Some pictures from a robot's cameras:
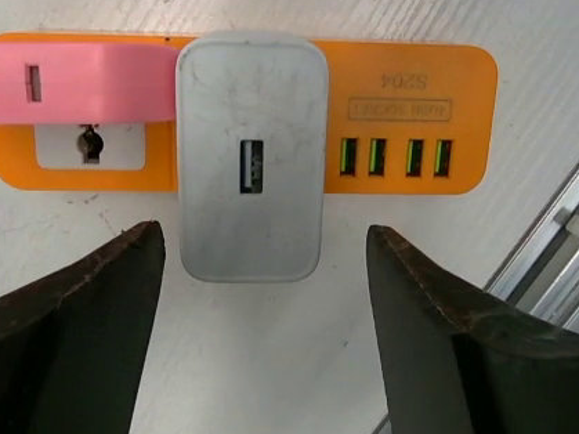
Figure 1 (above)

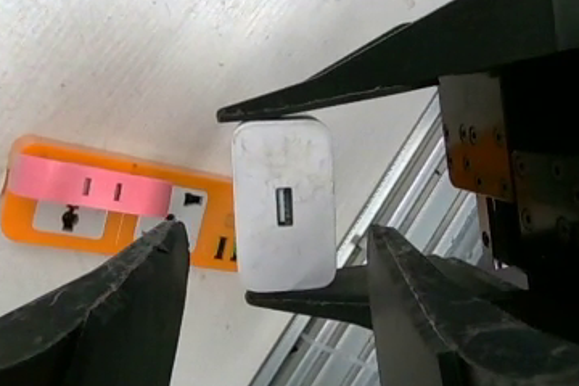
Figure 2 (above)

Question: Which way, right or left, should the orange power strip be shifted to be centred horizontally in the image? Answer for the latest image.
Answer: right

